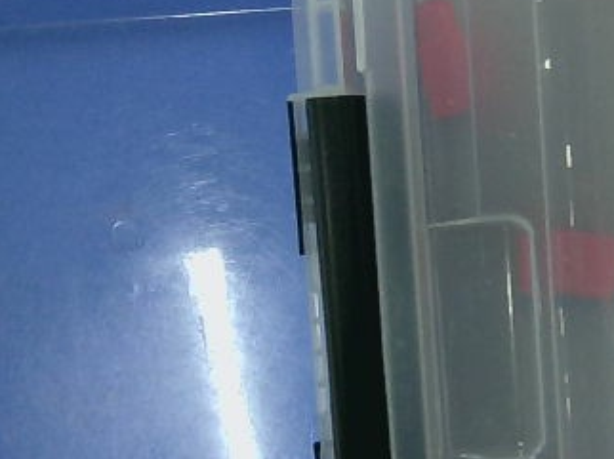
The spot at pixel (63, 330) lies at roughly 0.49 meters from the camera.
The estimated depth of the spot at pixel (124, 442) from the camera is 0.50 meters.
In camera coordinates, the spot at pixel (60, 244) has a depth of 0.49 meters.
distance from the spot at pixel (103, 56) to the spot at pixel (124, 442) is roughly 0.21 meters
